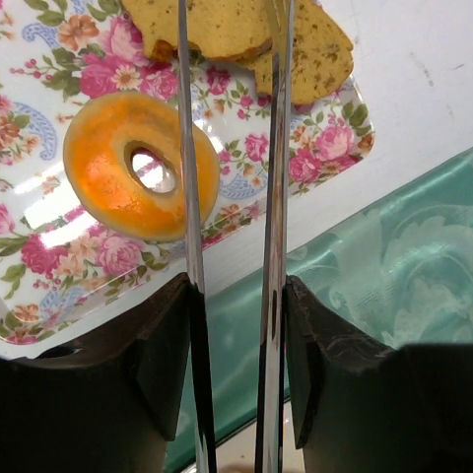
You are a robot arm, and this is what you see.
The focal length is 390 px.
(1) If the bagel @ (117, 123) moves right, does it get farther from the gripper?
Solution: No
(2) The bagel is the goal: which vertical direction on screen gets the bread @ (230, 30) there?
Solution: Down
(3) If the gripper moves 30 cm straight forward, do its fingertips undershoot the position level with the bread?
Solution: No
(4) Which way must the bagel move to reach the bread, left or right?
Solution: Right
